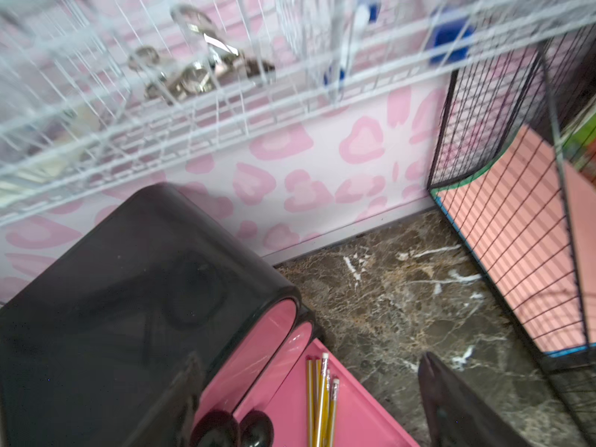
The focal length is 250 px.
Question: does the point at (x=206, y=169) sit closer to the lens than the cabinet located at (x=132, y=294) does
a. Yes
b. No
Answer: b

